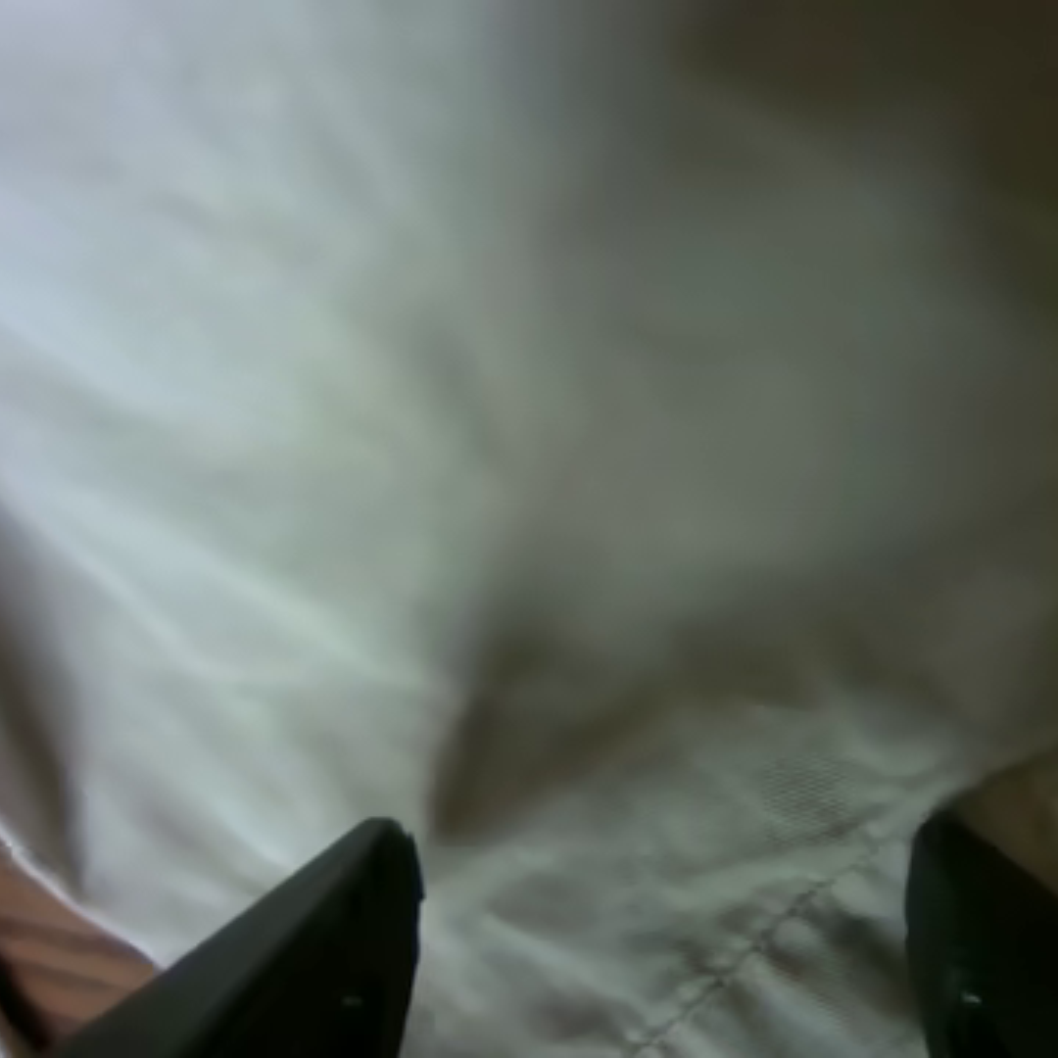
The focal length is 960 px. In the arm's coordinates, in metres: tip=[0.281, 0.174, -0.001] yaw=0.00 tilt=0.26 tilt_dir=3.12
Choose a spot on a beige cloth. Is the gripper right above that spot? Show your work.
Beige cloth: at (633, 436)
Spot straight below the gripper: (680, 818)
Error right in the picture ≈ -0.005 m
Error up in the picture ≈ 0.042 m
Picture right, in the arm's axes = (cos(yaw), sin(yaw)) = (cos(0.00), sin(0.00)) = (1.000, 0.000)
Picture up, in the arm's axes = (-sin(yaw), cos(yaw)) = (0.000, 1.000)
Move = error right × picture right + error up × picture up = -0.005 × (1.000, 0.000) + 0.042 × (0.000, 1.000) = (-0.005, 0.042) m
New position = tip + move = (0.281, 0.174) + (-0.005, 0.042) = (0.276, 0.216) m
Distance to move = √((-0.005)² + 0.042²) = 0.042 m
Lined up (within 0.02 m)? 0.042 ≥ 0.02, so no
